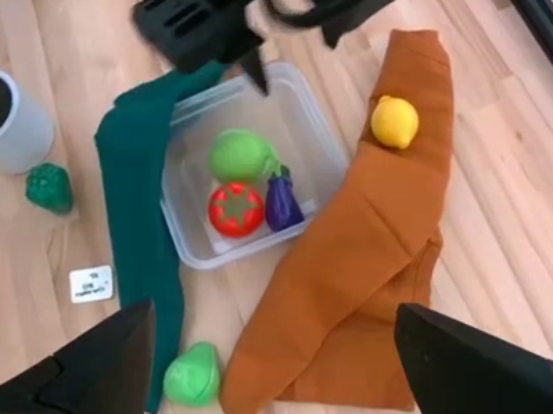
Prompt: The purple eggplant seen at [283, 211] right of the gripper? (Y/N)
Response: Y

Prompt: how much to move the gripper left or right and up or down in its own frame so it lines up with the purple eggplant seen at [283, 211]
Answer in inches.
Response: It's 1.6 inches to the right and 2.6 inches down.

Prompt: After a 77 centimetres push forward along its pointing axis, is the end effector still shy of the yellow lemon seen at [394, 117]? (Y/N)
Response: N

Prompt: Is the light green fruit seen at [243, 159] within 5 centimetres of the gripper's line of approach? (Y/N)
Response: Y

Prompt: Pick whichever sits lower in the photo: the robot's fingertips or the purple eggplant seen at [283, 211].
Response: In the photo, the robot's fingertips appear lower than the purple eggplant seen at [283, 211].

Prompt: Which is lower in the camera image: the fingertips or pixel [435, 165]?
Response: The fingertips are lower in the camera image.

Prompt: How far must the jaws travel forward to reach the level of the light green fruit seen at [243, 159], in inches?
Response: Approx. 13.7 inches.

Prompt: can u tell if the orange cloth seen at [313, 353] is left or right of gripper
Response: Right for the orange cloth seen at [313, 353].

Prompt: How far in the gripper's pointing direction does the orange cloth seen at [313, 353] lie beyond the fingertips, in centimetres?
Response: 25.6 centimetres more.

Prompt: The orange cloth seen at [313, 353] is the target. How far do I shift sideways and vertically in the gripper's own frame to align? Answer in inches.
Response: The in-plane displacement from the gripper axis to the orange cloth seen at [313, 353] amounts to 2.6 inches to the right and 7.2 inches down.

